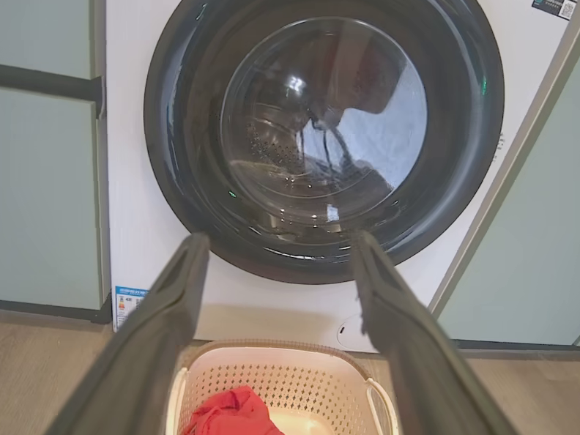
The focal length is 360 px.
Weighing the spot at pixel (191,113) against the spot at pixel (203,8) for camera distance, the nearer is the spot at pixel (203,8).
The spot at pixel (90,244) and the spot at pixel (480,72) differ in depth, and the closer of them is the spot at pixel (480,72).
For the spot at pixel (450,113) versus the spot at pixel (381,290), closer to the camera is the spot at pixel (381,290).
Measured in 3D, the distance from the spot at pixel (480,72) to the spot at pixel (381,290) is 483 millimeters.
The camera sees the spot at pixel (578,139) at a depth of 564 millimeters.
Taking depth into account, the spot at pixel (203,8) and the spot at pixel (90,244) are 419 millimeters apart.
